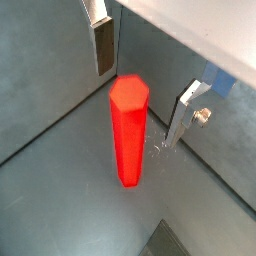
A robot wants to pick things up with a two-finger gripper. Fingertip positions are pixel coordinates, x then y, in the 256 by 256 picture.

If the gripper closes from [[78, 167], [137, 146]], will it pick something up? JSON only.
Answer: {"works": false, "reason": "slips"}

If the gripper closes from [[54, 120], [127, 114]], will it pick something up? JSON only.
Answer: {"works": false, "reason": "finger_hits_object"}

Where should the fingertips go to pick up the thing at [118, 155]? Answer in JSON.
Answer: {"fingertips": [[102, 118], [155, 117]]}

